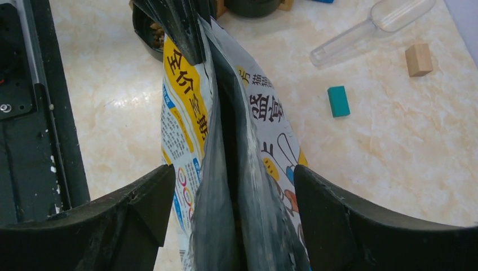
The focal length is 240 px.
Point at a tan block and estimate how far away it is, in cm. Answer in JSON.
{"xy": [417, 53], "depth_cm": 41.5}
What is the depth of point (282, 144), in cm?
24.1
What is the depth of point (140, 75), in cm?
40.9
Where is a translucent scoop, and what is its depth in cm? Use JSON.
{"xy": [394, 13], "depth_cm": 41.5}
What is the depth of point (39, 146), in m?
0.38
